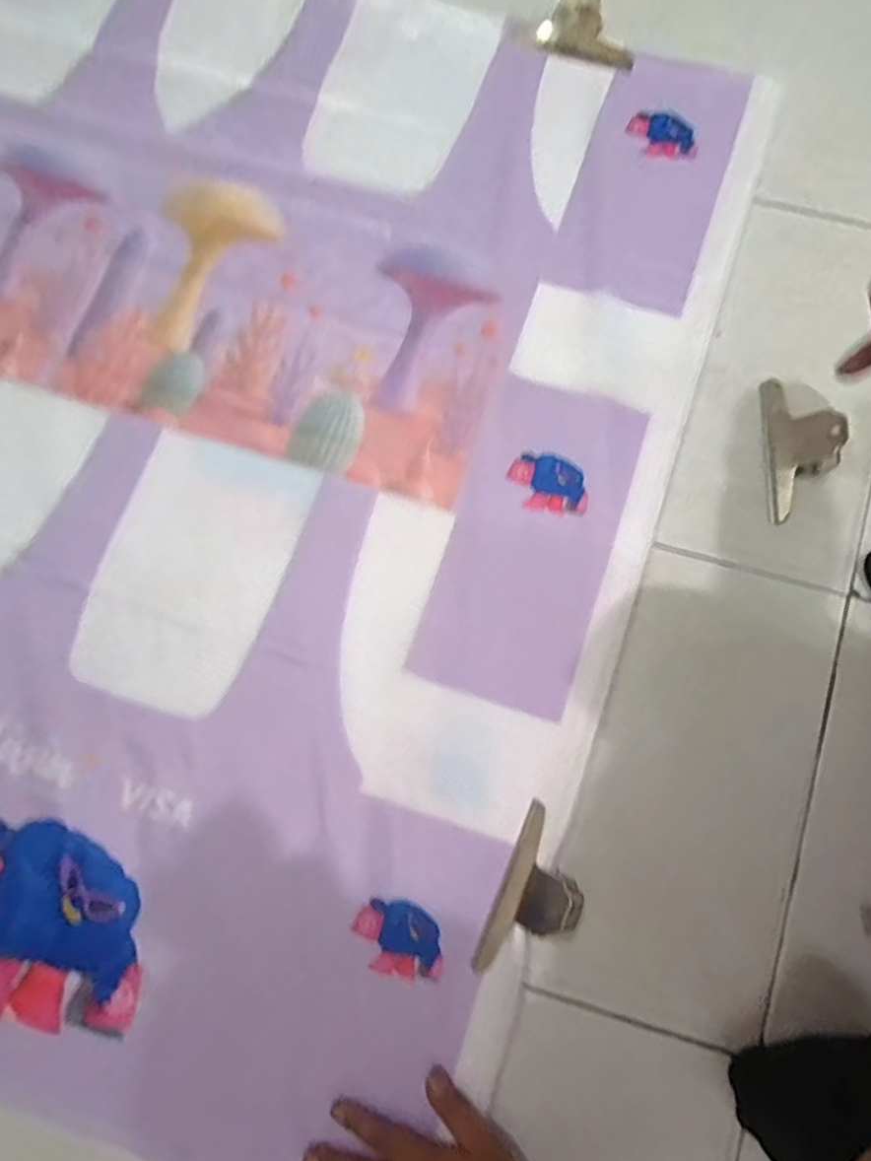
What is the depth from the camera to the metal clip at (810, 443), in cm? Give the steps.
Opposite edges: (769, 378), (783, 523)
Actual span across the view: about 13.6 cm
Span in pixels = sqrt((783 - 769)^2 + (523 - 378)^2) = 146 px
Focal length: about 610 px
Depth = focal length * actual span / span in pixels = 610 * 13.6 / 146 = 56.8 cm
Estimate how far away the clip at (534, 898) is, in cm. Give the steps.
Opposite edges: (542, 804), (477, 975)
Actual span across the view: about 14.8 cm
Span in pixels = sqrt((542 - 477)^2 + (975 - 804)^2) = 183 px
Depth = focal length * actual span / span in pixels = 610 * 14.8 / 183 = 49.3 cm
